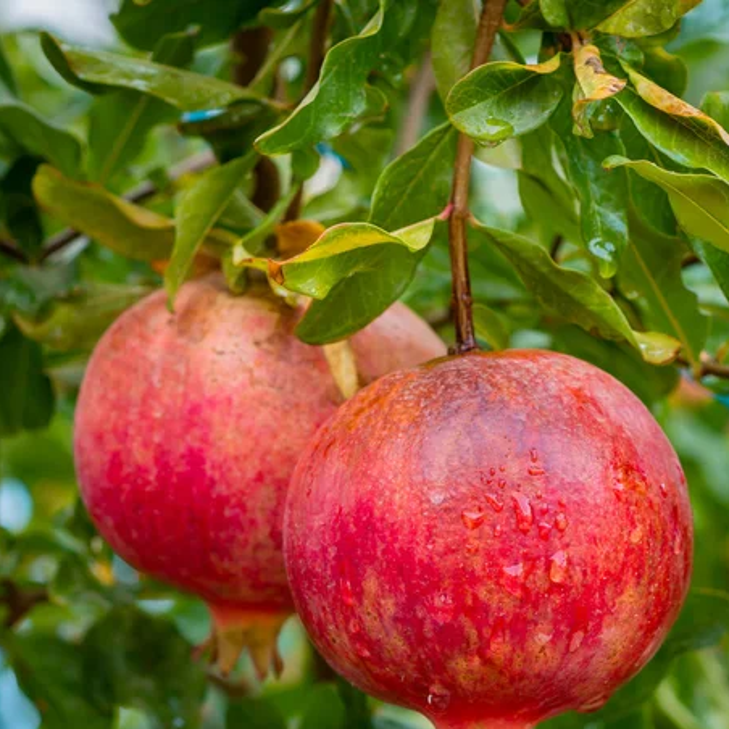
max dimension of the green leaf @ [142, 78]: 5.7 cm
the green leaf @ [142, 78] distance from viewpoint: 50.9 cm
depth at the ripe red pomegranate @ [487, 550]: 41.3 cm
